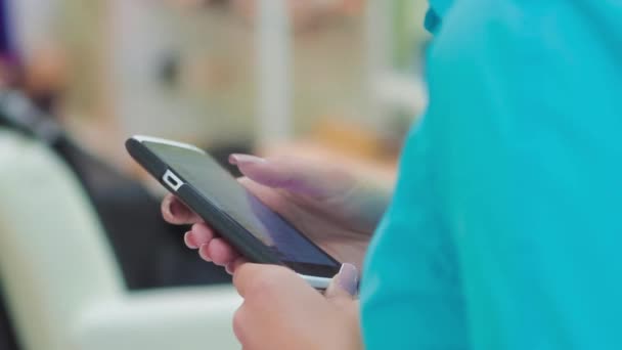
The range from the camera to the phone screen @ 241,207 is 81.6 cm.
The longest side of the black smartphone @ 232,208 is approximately 12.3 cm.
Lengthwise, the phone screen @ 241,207 comes in at around 11.7 cm.
The depth of the black smartphone @ 232,208 is 80.1 cm.
